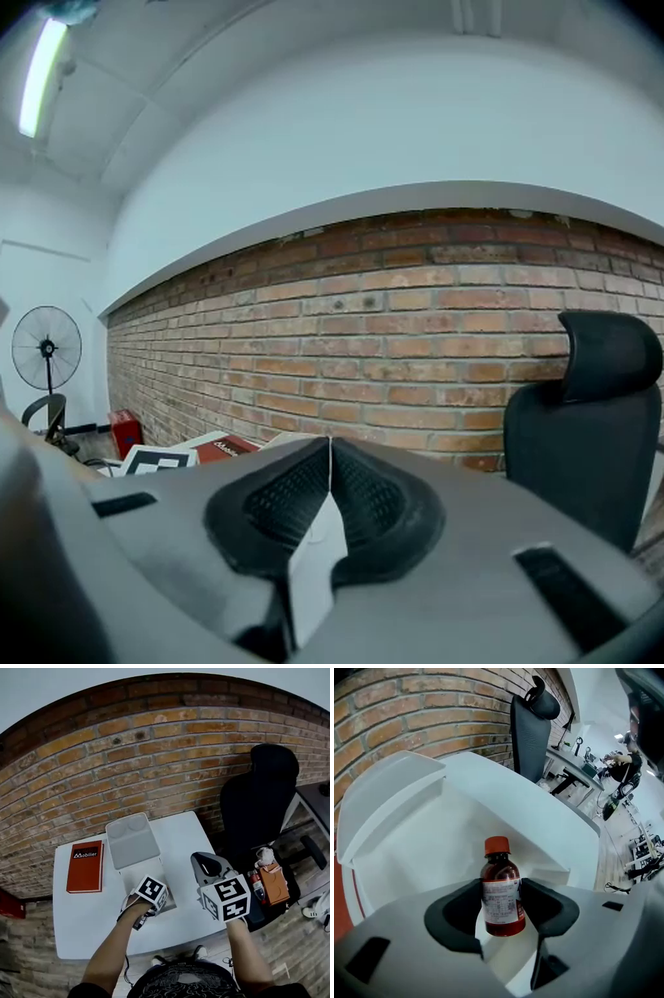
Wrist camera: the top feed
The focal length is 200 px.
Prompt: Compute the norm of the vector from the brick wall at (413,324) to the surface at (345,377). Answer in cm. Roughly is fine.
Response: 22

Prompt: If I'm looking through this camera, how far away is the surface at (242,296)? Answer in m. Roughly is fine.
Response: 0.65

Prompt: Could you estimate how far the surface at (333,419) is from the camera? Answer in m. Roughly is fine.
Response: 0.51

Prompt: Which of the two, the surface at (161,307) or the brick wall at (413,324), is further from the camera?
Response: surface at (161,307)

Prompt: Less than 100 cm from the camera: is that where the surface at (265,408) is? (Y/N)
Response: Y

